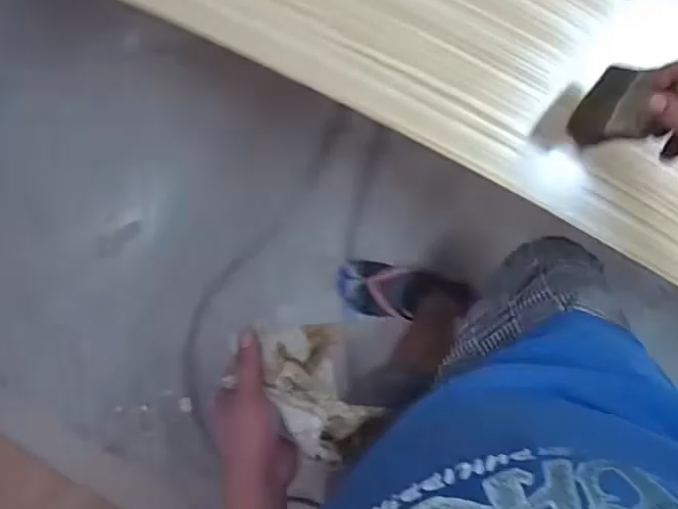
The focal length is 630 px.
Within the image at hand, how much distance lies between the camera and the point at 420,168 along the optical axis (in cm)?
133.8

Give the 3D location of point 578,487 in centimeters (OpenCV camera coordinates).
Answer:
(10.7, 10.9, 26.1)

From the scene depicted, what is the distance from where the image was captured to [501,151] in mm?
617

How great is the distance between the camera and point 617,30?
57.6cm

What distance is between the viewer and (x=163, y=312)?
1471 mm

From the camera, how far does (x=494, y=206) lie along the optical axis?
1.295 metres

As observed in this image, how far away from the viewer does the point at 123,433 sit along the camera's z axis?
56.92 inches

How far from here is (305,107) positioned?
1.426 m

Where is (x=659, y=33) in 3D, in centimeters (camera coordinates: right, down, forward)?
(31.7, -24.4, 56.8)

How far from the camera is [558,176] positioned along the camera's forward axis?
24.05 inches

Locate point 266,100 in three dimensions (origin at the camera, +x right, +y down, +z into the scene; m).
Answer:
(-0.187, -0.359, 1.455)

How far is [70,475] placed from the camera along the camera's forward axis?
1.473m
